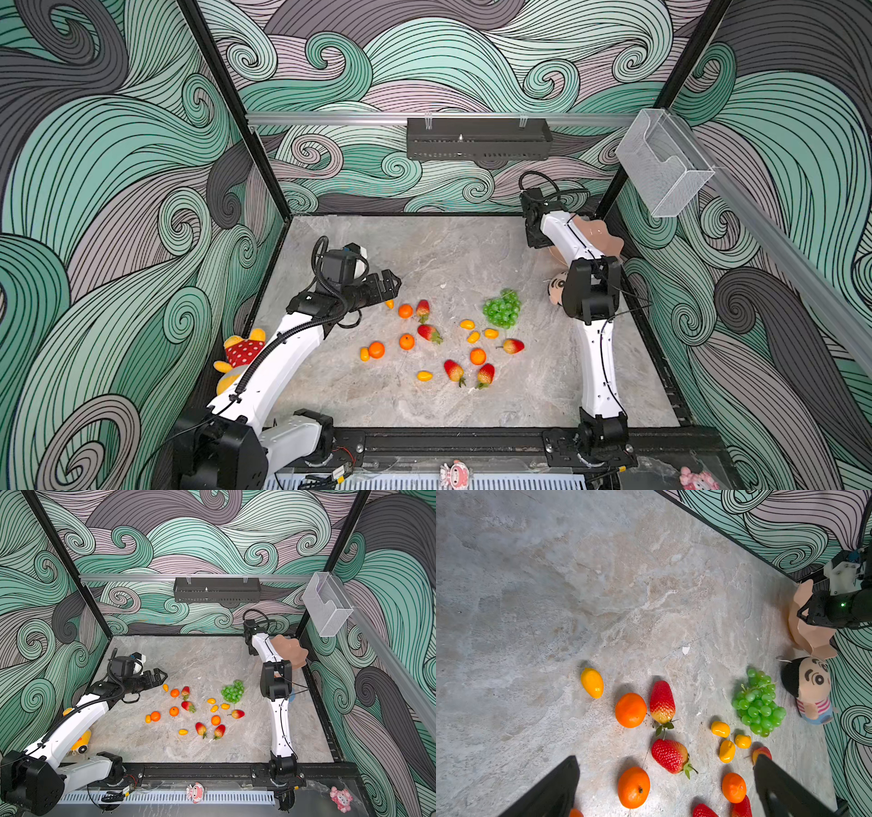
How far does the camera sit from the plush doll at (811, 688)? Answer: about 0.403 m
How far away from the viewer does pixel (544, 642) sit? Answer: about 0.238 m
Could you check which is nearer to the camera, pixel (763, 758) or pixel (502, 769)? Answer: pixel (763, 758)
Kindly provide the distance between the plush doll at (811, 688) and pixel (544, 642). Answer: about 0.539 m
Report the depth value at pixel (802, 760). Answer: about 0.456 m
